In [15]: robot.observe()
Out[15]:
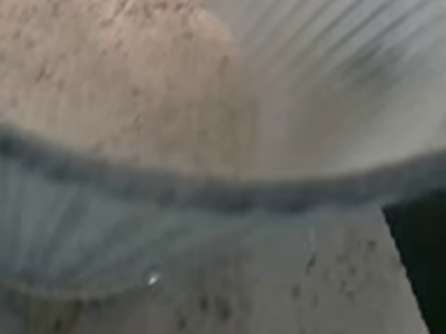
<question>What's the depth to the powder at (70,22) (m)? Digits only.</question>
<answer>0.167</answer>
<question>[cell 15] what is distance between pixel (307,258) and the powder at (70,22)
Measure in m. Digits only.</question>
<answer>0.072</answer>
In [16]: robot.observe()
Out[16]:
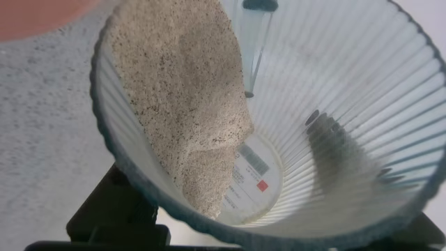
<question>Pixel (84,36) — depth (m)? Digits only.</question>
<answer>0.206</answer>
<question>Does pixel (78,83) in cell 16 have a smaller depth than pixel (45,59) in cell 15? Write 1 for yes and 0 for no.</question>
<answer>0</answer>
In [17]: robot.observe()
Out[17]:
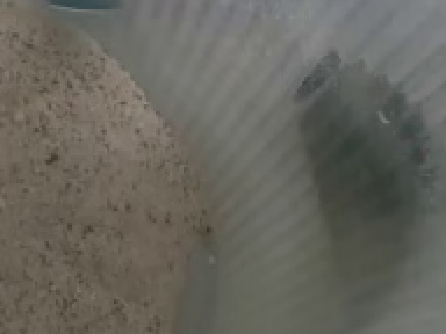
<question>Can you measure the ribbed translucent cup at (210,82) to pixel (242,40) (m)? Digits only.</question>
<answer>0.012</answer>
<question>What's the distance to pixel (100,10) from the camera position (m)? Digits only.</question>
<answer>0.162</answer>
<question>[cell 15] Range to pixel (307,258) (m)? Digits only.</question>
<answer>0.170</answer>
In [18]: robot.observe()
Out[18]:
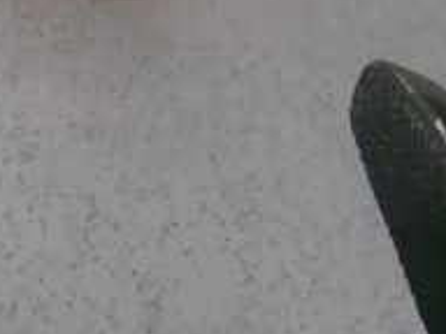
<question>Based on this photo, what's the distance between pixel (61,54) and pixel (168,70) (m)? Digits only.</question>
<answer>0.067</answer>
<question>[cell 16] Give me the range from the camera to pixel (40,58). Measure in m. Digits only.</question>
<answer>0.177</answer>
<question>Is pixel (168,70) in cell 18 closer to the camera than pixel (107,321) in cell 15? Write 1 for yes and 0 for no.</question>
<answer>0</answer>
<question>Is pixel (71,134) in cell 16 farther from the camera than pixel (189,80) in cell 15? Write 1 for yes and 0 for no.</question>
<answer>1</answer>
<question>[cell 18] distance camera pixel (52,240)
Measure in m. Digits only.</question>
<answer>0.369</answer>
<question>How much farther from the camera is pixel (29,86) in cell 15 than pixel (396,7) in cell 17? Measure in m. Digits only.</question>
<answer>0.023</answer>
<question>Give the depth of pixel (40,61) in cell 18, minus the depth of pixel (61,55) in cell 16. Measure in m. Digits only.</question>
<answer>0.257</answer>
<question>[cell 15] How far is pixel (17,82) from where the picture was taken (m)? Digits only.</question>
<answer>0.159</answer>
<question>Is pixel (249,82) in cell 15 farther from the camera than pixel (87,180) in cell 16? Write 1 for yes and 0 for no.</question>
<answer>0</answer>
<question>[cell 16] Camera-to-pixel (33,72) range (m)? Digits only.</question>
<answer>0.179</answer>
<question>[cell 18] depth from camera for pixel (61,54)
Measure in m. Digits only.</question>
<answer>0.458</answer>
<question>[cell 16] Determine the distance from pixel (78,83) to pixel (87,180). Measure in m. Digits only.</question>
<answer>0.223</answer>
